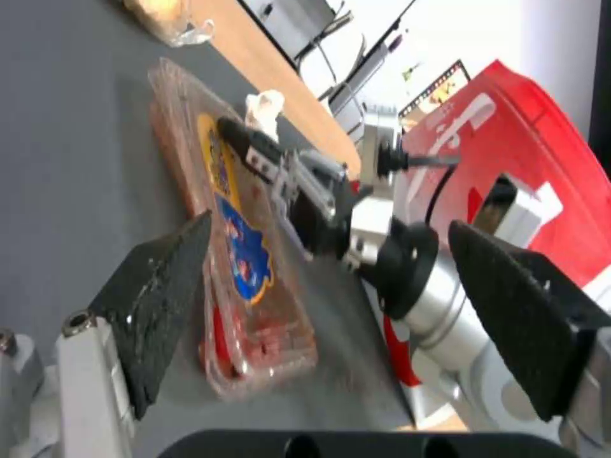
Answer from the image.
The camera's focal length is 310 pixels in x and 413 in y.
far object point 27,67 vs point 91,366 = point 27,67
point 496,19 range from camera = 119.0 inches
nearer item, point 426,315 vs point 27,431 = point 27,431
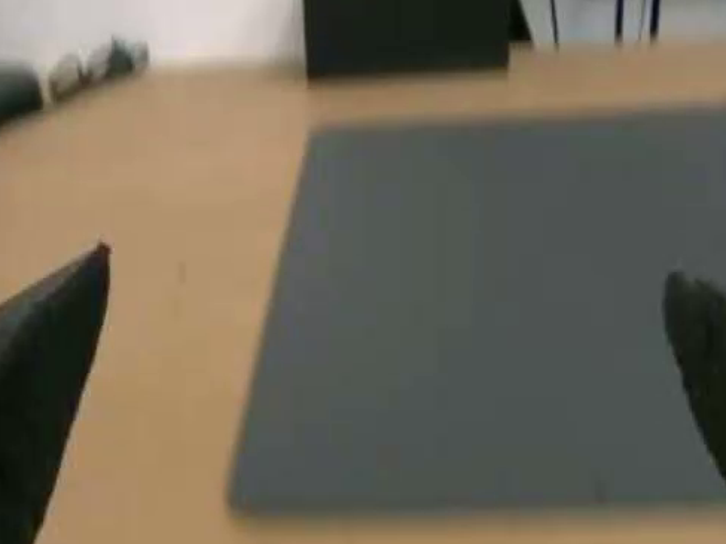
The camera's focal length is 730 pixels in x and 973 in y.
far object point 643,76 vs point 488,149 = point 643,76
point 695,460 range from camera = 9.9 inches
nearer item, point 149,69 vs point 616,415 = point 616,415
